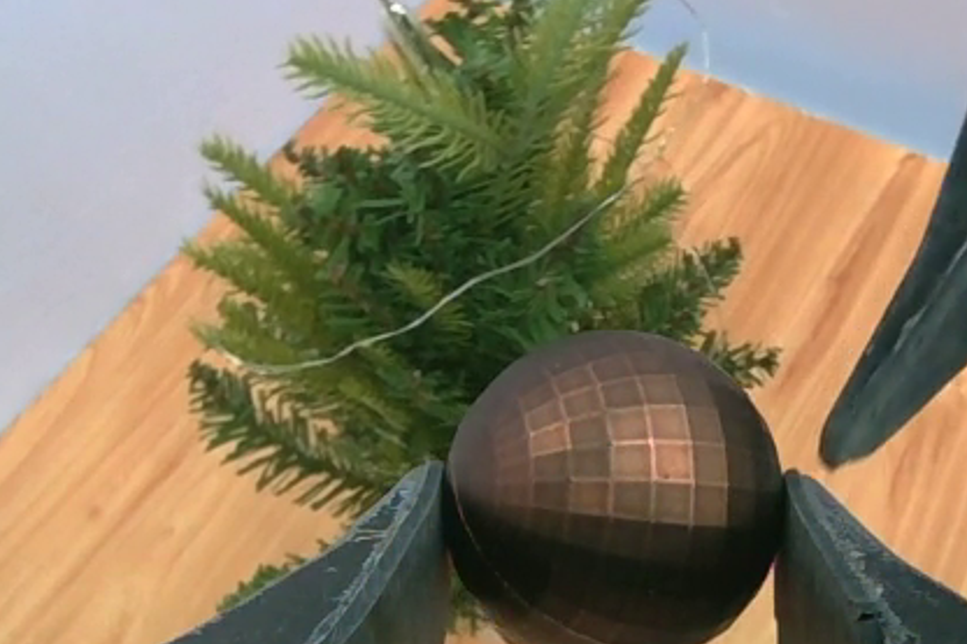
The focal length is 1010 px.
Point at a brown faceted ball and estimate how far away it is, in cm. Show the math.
Pixel: (617, 477)
Edges: (456, 502), (782, 502)
Size in pixels = 782 - 456 = 326 px
Real size: about 4.3 cm
Depth = focal length * real size / size in pixels = 1010 * 4.3 / 326 = 13.3 cm
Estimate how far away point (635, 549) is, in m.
0.122
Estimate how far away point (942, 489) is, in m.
0.644
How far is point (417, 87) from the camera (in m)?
0.249
